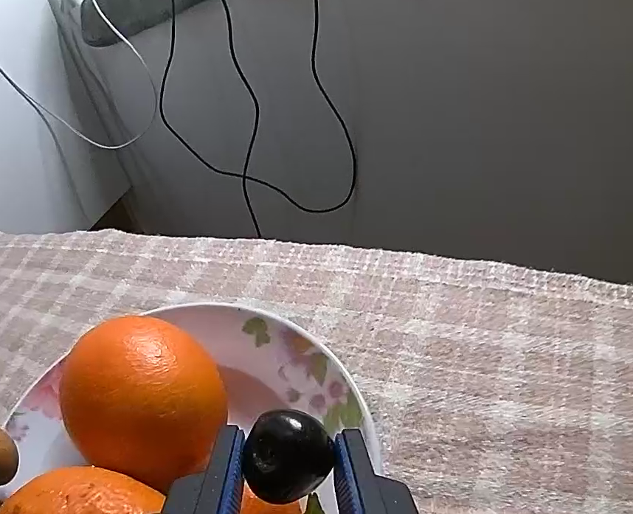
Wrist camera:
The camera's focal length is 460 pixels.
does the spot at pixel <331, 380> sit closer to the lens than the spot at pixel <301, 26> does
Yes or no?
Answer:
yes
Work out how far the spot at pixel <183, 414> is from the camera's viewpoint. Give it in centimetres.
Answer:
13.9
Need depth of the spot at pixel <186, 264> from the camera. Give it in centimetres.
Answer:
29.3
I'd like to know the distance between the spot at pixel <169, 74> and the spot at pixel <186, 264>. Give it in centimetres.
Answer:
35.3
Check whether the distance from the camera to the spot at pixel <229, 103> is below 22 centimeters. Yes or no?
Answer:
no
